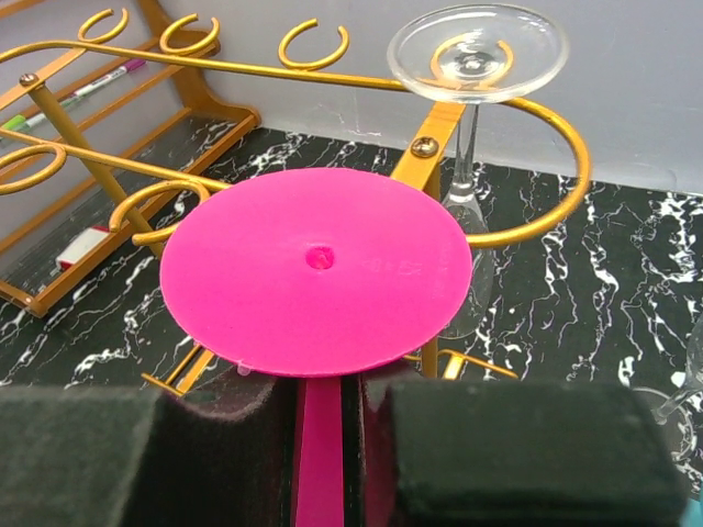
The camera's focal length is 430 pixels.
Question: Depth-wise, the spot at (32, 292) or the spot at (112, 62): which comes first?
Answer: the spot at (32, 292)

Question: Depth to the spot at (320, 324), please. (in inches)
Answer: 3.7 inches

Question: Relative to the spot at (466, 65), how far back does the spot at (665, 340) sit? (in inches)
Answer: 10.6 inches

